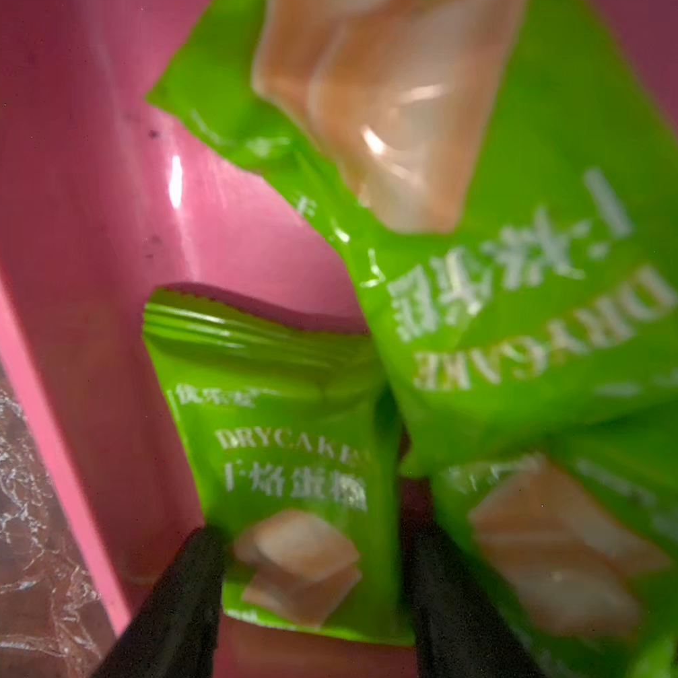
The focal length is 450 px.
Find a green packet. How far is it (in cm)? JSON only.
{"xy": [278, 396], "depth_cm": 7.7}
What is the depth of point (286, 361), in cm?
8.1
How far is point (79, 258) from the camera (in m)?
0.074
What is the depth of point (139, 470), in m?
0.092
